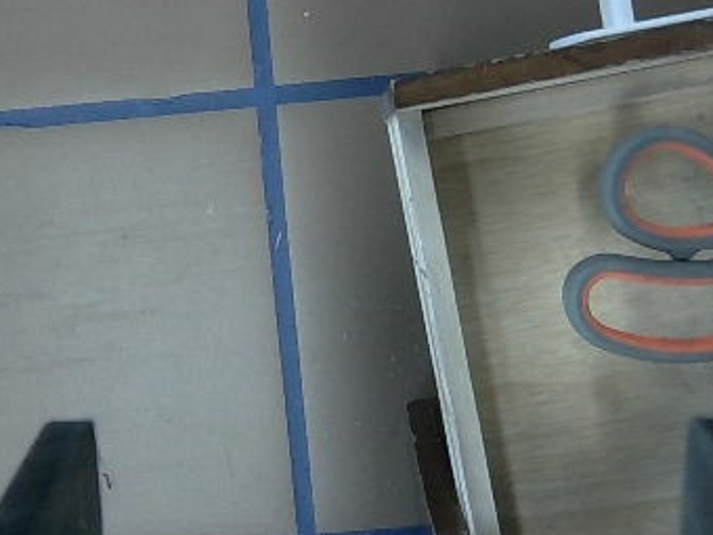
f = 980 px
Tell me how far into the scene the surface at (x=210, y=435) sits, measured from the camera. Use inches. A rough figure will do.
The camera is 20 in from the surface at (x=210, y=435).
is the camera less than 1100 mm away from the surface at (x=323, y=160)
Yes.
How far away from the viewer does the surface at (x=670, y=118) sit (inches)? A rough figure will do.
Estimated at 15 in.
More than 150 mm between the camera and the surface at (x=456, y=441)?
Yes.
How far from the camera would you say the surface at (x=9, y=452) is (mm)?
Close to 516 mm.
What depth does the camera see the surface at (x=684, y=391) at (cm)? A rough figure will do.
Approximately 39 cm.
